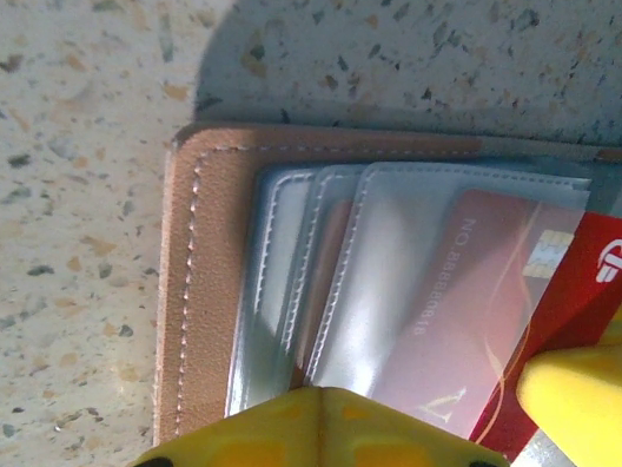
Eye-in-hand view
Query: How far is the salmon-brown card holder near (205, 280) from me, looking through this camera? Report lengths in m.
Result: 0.073 m
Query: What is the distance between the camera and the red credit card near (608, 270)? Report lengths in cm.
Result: 9.9 cm
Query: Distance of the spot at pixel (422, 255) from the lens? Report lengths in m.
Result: 0.087 m
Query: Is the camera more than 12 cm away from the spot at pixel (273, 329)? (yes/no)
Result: no
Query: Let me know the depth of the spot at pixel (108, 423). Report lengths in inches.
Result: 3.2 in
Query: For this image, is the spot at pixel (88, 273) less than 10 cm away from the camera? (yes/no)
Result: yes
